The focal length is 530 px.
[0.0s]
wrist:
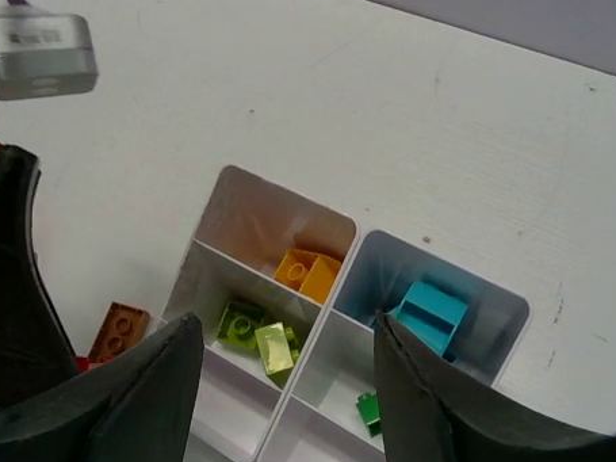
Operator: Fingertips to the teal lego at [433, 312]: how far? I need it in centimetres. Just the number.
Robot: 15.0
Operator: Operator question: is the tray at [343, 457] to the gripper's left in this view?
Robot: no
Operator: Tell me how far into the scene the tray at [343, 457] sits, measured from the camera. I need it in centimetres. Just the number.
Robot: 36.9
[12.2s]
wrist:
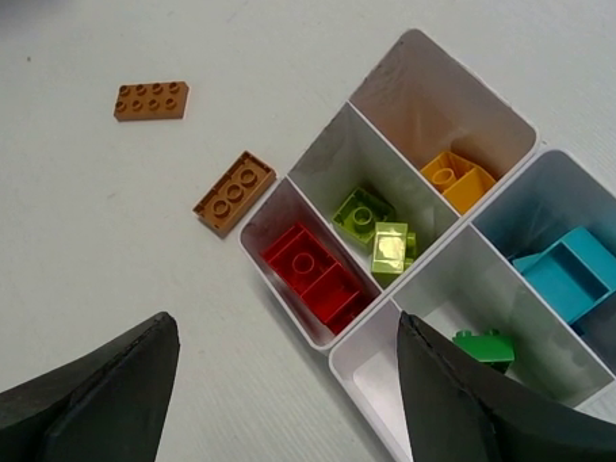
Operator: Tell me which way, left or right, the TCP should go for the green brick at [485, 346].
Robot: right
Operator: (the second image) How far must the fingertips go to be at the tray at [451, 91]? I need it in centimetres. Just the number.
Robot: 19.0
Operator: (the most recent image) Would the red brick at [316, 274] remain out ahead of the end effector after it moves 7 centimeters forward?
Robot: yes
